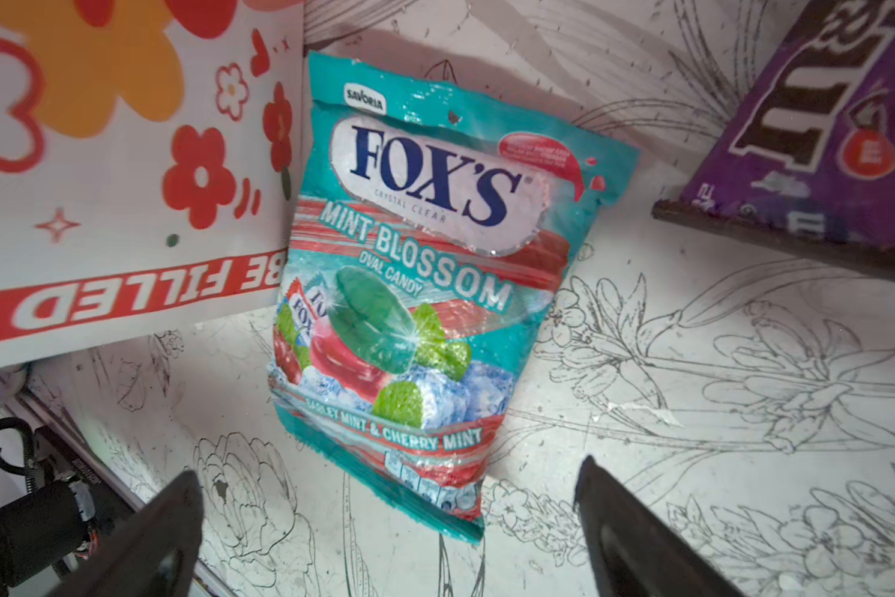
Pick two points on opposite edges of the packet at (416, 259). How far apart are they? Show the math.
True size ~ 16.3 cm
Opposite edges: (341, 466), (478, 93)
Size in the image = sqrt((478 - 341)**2 + (466 - 93)**2) = 397 px
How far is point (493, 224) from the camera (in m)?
0.137
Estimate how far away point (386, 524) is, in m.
0.218
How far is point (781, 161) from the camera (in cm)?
10.5
